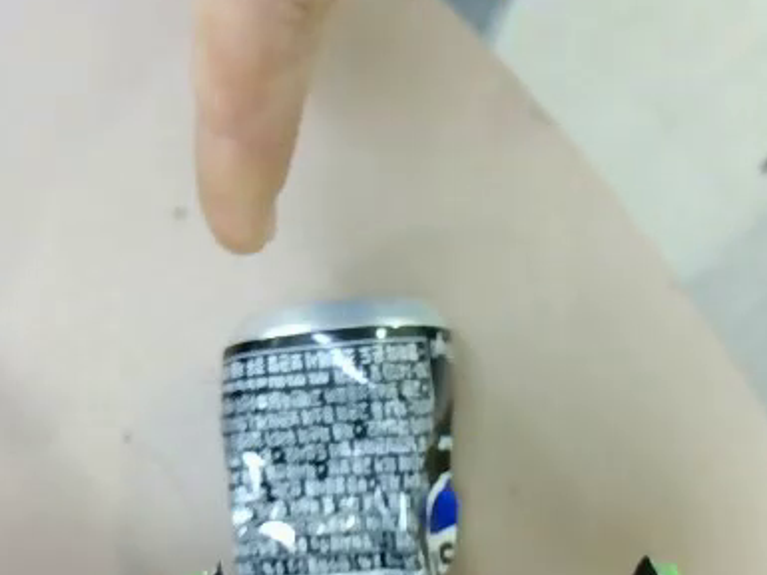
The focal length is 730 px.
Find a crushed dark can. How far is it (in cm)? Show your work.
Position in the image: (335, 540)
Opposite edges: (235, 563), (450, 553)
Size in the image = √((450 - 235)² + (563 - 553)²) = 215 px
Real size ≈ 4.4 cm
Depth = focal length · real size / size in the image = 730 · 4.4 / 215 = 14.9 cm
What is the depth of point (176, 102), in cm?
18.6
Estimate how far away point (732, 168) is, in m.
1.043
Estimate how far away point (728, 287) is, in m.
1.047
